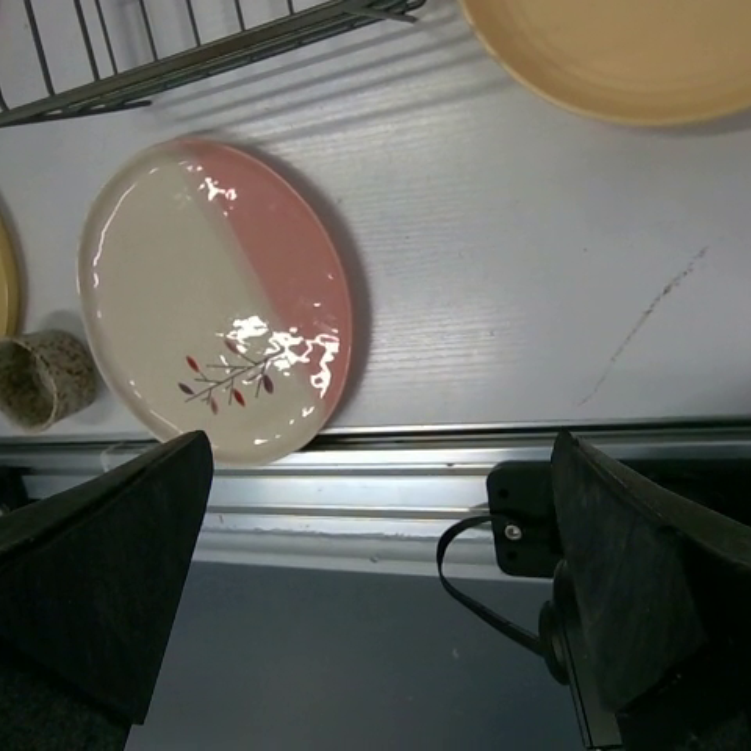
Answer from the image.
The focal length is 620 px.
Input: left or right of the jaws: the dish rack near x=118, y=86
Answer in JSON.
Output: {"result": "left"}
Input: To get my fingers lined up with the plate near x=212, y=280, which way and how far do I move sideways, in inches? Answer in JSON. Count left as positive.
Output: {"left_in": 4.6}
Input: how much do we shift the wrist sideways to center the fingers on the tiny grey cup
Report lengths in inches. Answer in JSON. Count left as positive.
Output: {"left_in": 11.2}
